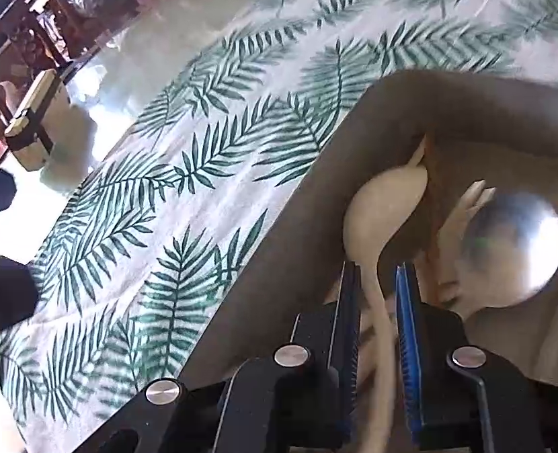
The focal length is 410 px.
Query: what depth is the surface at (370, 393) at
[A] 52.1 centimeters [B] 15.7 centimeters [C] 28.6 centimeters [D] 8.7 centimeters
Result: B
Query: what depth is the surface at (507, 372) at
[A] 12.0 centimeters [B] 20.8 centimeters [C] 6.9 centimeters [D] 36.0 centimeters
Result: C
Query: what depth is the surface at (369, 441) at
[A] 14.1 centimeters [B] 23.6 centimeters
Result: A
Query: what depth is the surface at (388, 445) at
[A] 15.5 centimeters [B] 30.4 centimeters [C] 7.9 centimeters [D] 59.6 centimeters
Result: A
Query: what depth is the surface at (245, 185) at
[A] 28.3 centimeters [B] 17.4 centimeters [C] 46.0 centimeters
Result: A
Query: what depth is the surface at (550, 240) at
[A] 46.5 centimeters [B] 24.9 centimeters [C] 13.3 centimeters
Result: C
Query: need distance the surface at (369, 441) to the surface at (370, 393)
[A] 2.2 centimeters [B] 3.4 centimeters
Result: A
Query: What is the depth value of the surface at (424, 275)?
[A] 48.0 centimeters [B] 17.2 centimeters [C] 28.8 centimeters [D] 80.0 centimeters
Result: B
